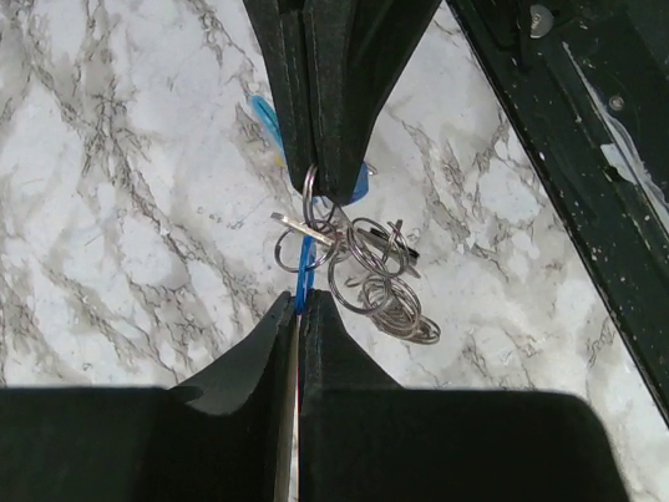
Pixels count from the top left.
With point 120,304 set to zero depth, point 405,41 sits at -27.4 cm.
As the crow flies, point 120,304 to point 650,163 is 46.0 cm.
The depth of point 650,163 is 39.7 cm.
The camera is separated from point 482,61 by 42.0 cm.
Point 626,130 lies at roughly 40.2 cm from the camera.
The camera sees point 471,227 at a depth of 40.5 cm.
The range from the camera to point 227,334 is 41.0 cm.
